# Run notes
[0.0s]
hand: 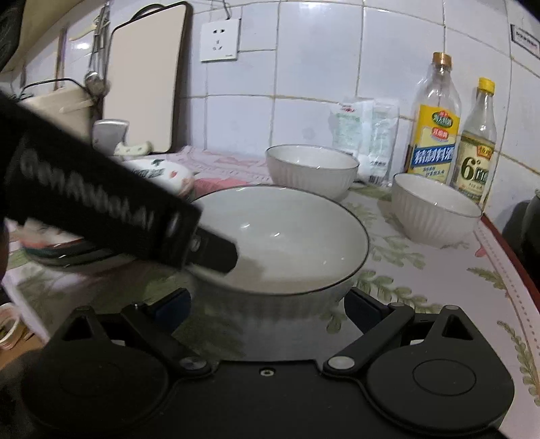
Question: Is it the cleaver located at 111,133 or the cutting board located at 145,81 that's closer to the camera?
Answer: cutting board

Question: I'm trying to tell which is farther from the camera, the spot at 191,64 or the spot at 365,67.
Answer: spot at 191,64

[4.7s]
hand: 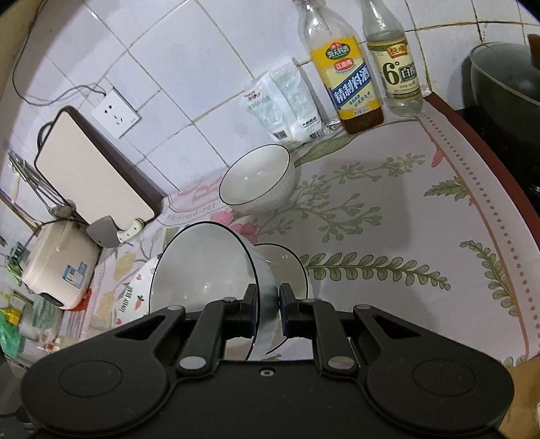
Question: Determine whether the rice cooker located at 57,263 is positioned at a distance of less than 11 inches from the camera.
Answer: no

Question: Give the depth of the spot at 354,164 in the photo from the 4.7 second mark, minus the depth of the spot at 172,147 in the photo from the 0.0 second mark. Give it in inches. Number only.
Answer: -5.4

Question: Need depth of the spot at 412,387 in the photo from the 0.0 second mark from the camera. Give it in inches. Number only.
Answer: 1.7

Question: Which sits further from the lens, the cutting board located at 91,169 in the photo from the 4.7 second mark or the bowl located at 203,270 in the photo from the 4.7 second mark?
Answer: cutting board

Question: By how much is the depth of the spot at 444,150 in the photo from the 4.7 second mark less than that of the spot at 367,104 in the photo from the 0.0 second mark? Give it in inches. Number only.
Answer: 3.1

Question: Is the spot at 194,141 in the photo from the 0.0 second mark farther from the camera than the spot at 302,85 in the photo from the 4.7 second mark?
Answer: yes

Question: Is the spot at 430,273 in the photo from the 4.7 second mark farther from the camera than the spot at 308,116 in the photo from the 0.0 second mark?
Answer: no

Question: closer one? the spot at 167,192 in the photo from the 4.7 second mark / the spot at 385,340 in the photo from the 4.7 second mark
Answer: spot at 385,340 in the photo from the 4.7 second mark

